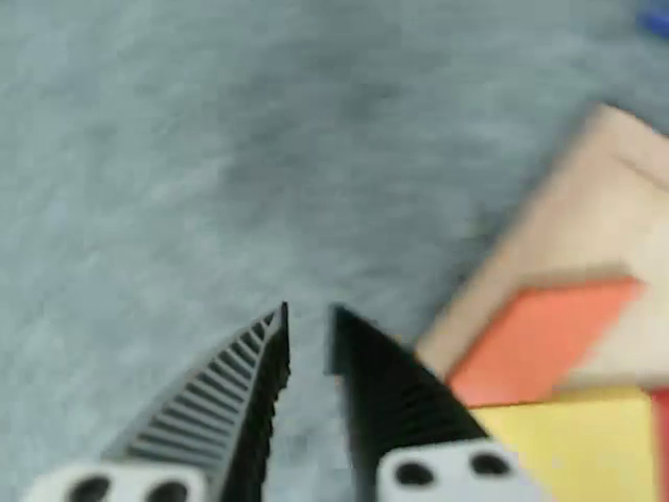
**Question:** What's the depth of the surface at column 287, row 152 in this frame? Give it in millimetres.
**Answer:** It's roughly 141 millimetres from the lens.

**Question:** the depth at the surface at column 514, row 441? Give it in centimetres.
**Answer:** Its depth is about 14.7 centimetres.

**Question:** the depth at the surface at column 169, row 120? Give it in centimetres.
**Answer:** Maybe 14.4 centimetres.

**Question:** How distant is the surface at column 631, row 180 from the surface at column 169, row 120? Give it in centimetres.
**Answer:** 13.4 centimetres

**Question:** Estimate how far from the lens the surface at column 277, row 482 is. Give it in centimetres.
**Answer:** About 17.4 centimetres.

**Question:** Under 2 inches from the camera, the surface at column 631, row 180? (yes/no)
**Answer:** no

